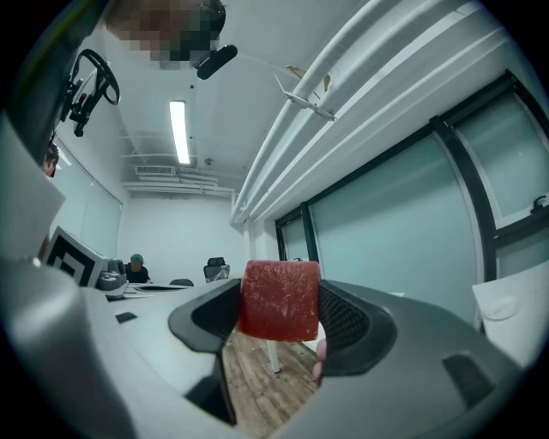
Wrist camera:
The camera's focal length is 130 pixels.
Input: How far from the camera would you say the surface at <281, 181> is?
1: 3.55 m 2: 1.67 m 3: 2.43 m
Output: 2
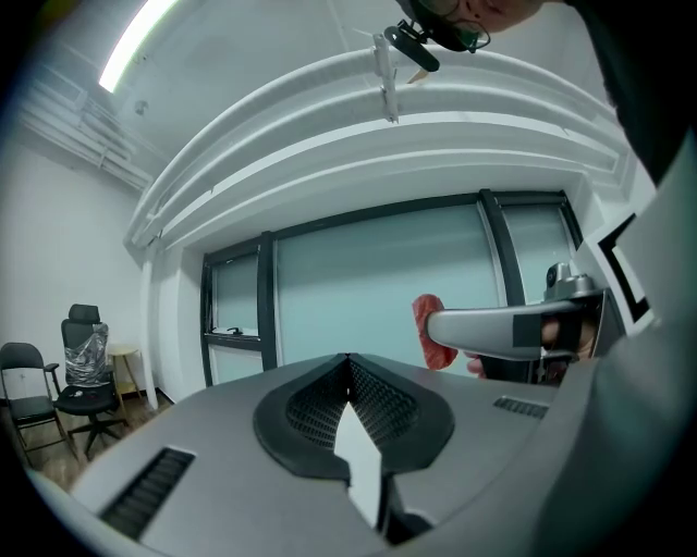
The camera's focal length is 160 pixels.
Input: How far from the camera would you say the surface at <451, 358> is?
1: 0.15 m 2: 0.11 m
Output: 2
